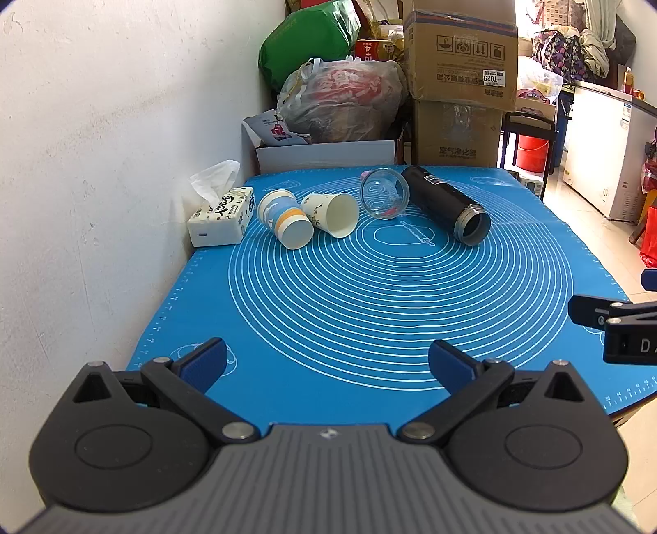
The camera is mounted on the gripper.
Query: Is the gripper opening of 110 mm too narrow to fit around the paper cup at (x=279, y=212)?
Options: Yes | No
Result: No
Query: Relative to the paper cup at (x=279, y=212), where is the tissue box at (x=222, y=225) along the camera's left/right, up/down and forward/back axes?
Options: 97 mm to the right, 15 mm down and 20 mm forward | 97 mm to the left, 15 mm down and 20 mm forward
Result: 97 mm to the left, 15 mm down and 20 mm forward
